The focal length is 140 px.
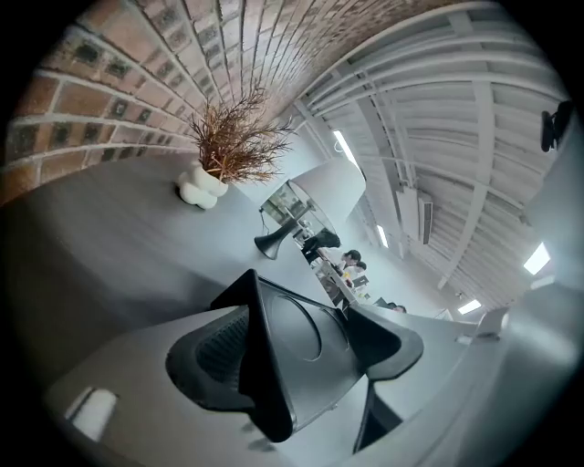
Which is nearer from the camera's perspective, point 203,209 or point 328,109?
point 203,209

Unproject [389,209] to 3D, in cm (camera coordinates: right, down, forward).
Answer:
(243.6, -68.3, 310.1)

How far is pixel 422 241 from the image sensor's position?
254.6cm

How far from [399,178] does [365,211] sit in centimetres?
180.4

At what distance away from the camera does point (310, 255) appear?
2.375 meters

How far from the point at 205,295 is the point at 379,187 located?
3.635 m

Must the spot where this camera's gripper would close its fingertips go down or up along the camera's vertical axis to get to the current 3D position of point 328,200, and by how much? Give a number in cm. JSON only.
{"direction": "up", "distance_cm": 14.2}

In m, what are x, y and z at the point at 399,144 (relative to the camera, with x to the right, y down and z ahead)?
(1.580, -1.378, 1.549)

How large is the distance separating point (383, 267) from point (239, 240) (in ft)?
15.841

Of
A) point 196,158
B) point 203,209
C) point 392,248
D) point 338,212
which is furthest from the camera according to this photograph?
point 392,248

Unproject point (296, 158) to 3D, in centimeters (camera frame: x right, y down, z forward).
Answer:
(4.9, -197.6, 322.8)

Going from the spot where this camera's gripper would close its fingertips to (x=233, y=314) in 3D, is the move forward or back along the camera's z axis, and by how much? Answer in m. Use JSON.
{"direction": "back", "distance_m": 0.023}

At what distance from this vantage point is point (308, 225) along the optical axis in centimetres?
368.8

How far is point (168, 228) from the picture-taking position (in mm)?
170

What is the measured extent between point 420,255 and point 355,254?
336.0 centimetres

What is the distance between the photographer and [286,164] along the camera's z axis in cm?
325.1

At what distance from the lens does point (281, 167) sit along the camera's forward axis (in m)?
3.254

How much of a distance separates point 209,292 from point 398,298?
4.858m

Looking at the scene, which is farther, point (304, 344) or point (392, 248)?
point (392, 248)

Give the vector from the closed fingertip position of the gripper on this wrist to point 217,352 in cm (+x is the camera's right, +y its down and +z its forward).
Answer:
(-5.3, 1.5, -5.0)

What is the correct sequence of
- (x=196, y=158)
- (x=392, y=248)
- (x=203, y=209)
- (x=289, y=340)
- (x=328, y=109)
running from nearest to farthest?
(x=289, y=340) < (x=203, y=209) < (x=196, y=158) < (x=328, y=109) < (x=392, y=248)

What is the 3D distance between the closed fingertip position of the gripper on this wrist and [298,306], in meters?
0.059

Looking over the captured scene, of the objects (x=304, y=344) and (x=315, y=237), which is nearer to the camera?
(x=304, y=344)

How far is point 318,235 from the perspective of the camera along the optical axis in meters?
2.457

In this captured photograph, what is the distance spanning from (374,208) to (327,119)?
2746 millimetres

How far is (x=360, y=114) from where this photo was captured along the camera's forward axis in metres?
1.616

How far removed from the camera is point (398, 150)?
165.4 cm
